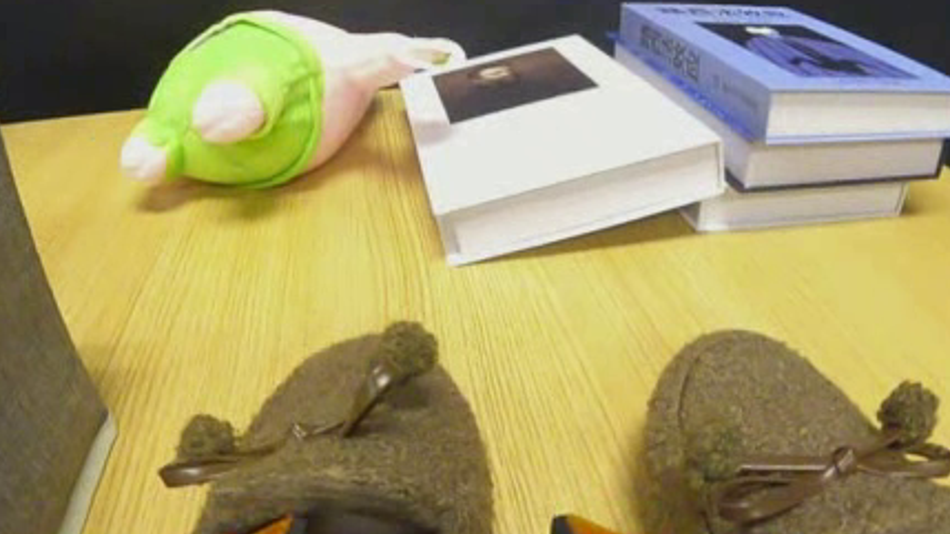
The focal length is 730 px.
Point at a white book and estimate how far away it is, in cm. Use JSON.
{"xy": [556, 151], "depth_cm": 39.2}
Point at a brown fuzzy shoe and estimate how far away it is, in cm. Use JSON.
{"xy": [802, 506], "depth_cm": 13.6}
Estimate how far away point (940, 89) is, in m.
0.345
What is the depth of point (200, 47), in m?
0.413
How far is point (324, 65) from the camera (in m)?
0.422
